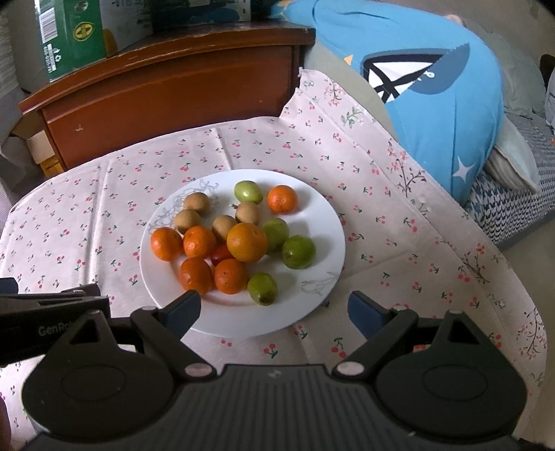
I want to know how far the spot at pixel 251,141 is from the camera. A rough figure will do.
38 centimeters

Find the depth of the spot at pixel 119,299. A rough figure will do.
22 centimeters

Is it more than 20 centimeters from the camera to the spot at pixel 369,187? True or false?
true

